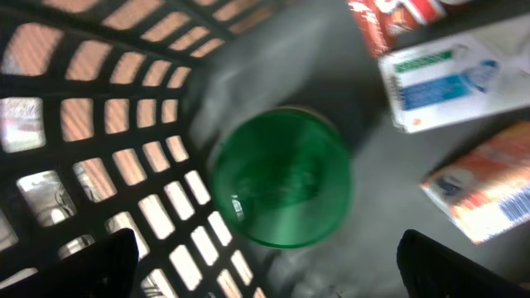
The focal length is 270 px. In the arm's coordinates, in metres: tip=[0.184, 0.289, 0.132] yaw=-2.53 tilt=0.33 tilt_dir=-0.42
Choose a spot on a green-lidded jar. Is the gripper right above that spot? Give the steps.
Green-lidded jar: at (282, 177)
Going straight down, the gripper lands at: (276, 209)
Gap right in the image ≈ 0.002 m
Gap up in the image ≈ 0.015 m
Image right, in the arm's axes = (cos(yaw), sin(yaw)) = (cos(-2.53), sin(-2.53)) = (-0.819, -0.574)
Image up, in the arm's axes = (-sin(yaw), cos(yaw)) = (0.574, -0.819)
Move = gap right * image right + gap up * image up = 0.002 * (-0.819, -0.574) + 0.015 * (0.574, -0.819) = (0.007, -0.013) m
Target = tip + move = (0.184, 0.289) + (0.007, -0.013) = (0.191, 0.276) m
Length of the move = sqrt(0.007^2 + (-0.013)^2) = 0.015 m
Lined up (within 0.02 m)? 0.015 < 0.02, so yes
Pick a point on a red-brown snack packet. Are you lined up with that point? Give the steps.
Red-brown snack packet: at (387, 17)
Going straight down, the gripper lands at: (276, 209)
Gap right in the image ≈ 0.056 m
Gap up in the image ≈ 0.100 m
Image right, in the arm's axes = (cos(yaw), sin(yaw)) = (cos(-2.53), sin(-2.53)) = (-0.819, -0.574)
Image up, in the arm's axes = (-sin(yaw), cos(yaw)) = (0.574, -0.819)
Move = gap right * image right + gap up * image up = 0.056 * (-0.819, -0.574) + 0.100 * (0.574, -0.819) = (0.012, -0.114) m
Target = tip + move = (0.184, 0.289) + (0.012, -0.114) = (0.196, 0.175) m
Length of the move = sqrt(0.012^2 + (-0.114)^2) = 0.115 m
Lined up (within 0.02 m)? 0.115 >= 0.02, so no
